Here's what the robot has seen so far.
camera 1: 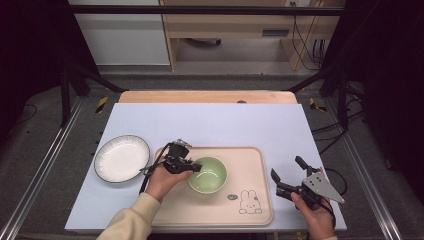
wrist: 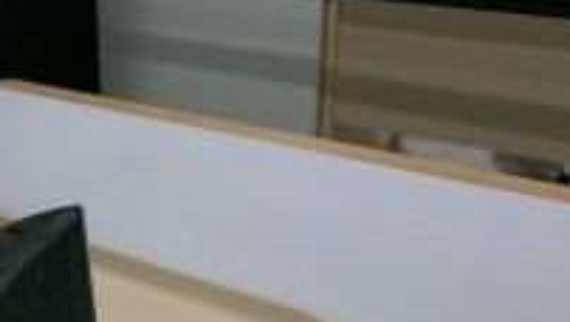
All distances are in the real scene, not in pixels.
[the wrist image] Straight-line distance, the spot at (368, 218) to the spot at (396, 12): 109.7 cm.
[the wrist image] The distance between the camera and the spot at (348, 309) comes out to 28.3 cm.
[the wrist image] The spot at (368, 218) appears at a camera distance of 37.8 cm.
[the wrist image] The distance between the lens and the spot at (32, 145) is 48.3 cm.
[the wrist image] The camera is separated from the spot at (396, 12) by 139.2 cm.
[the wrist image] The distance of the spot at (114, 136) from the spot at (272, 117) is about 109.2 cm.
